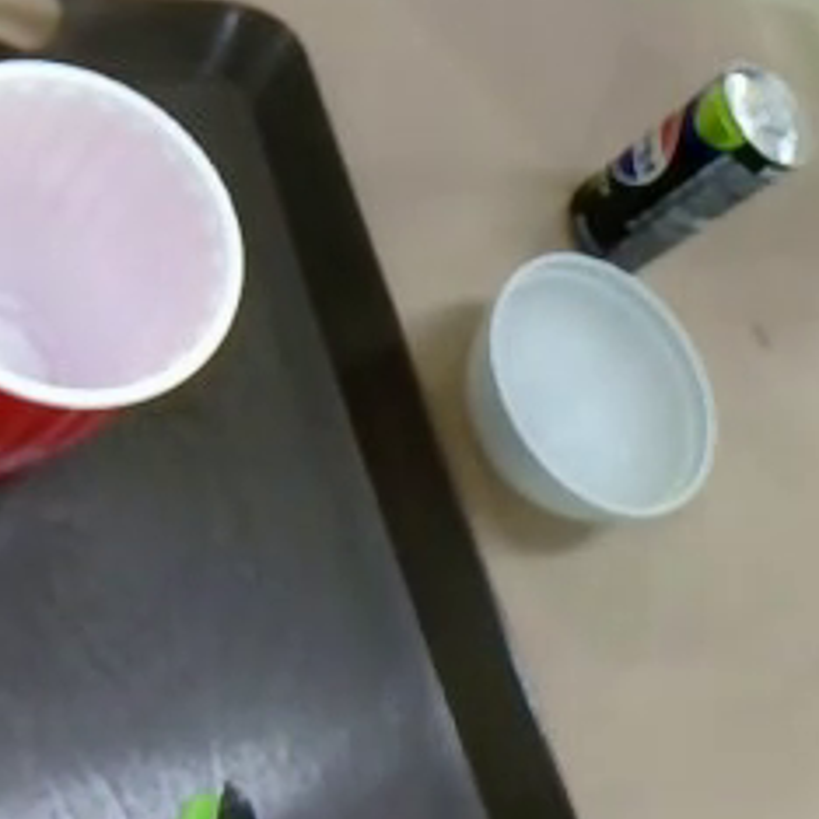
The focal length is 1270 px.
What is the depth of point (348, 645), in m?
0.428
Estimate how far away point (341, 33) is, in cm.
56.7
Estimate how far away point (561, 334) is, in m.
0.540
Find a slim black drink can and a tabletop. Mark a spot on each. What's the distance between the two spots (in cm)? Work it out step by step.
Slim black drink can: at (687, 166), depth ≈ 54.5 cm
Tabletop: at (757, 593), depth ≈ 57.1 cm
Difference across the image ≈ 19.7 cm
Depth difference = 57.1 - 54.5 = 2.6 cm
Straight-line distance = √(difference across the image² + depth difference²) = √(19.7² + 2.6²) = 19.9 cm
